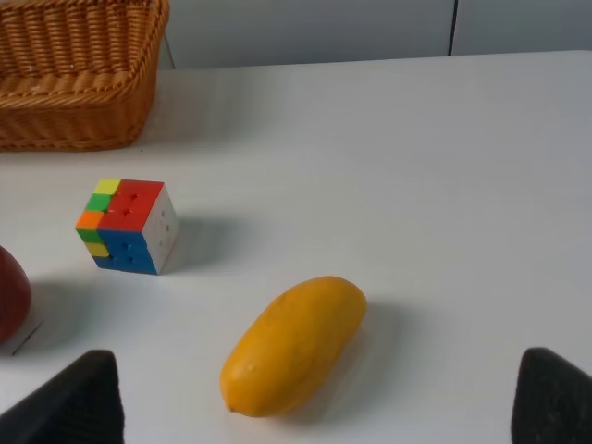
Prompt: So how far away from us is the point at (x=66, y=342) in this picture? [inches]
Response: 17.0 inches

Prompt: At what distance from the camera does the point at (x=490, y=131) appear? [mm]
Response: 560 millimetres

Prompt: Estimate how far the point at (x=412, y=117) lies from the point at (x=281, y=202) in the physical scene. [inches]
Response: 6.8 inches

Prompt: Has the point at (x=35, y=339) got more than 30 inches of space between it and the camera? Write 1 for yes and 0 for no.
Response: 0

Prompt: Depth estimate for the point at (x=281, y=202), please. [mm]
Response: 514 millimetres

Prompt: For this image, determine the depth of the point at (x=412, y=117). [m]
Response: 0.580 metres

